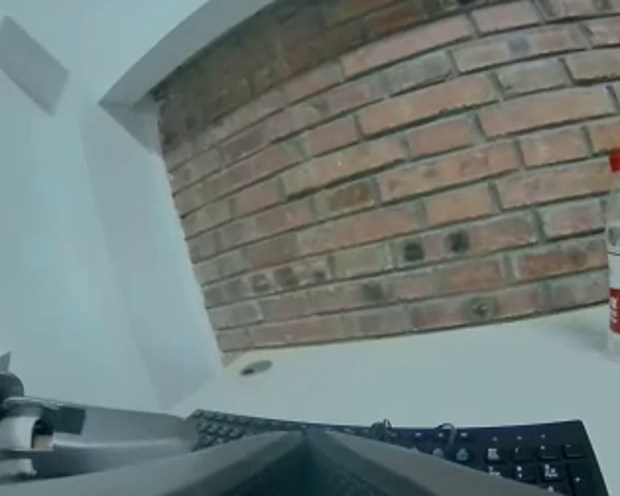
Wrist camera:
Input: Figure out whether the surface at (x=371, y=345) or the surface at (x=556, y=363) is nearer the camera. Answer in a sentence.
Output: In the depth comparison of the surface at (x=556, y=363) and the surface at (x=371, y=345), the closer one is the surface at (x=556, y=363).
Input: At what distance from the camera does the surface at (x=394, y=227) appear? Answer in centimeters. Answer in a sentence.
Output: From where the picture was taken, the surface at (x=394, y=227) is about 54.2 cm away.
Input: So is the surface at (x=558, y=321) further from the camera than 60 cm, would you say?
Output: no
